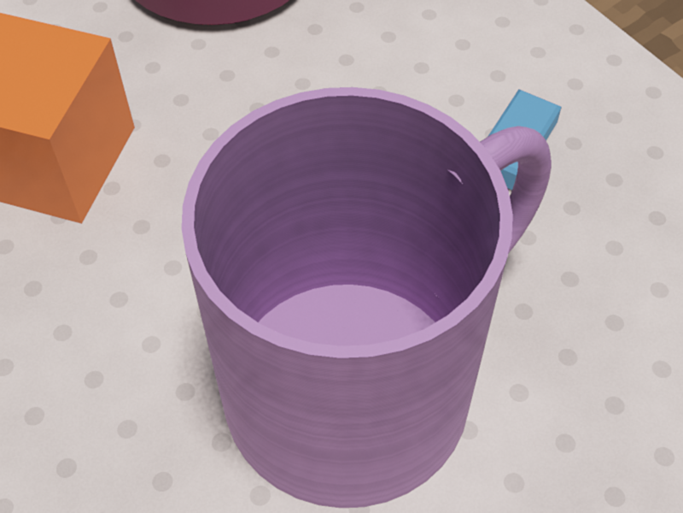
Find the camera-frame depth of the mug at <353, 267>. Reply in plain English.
The mug at <353, 267> sits about 337 millimetres away.
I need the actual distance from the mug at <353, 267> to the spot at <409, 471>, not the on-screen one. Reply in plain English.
Somewhere around 75 millimetres.
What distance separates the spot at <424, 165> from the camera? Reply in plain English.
279 millimetres from the camera.
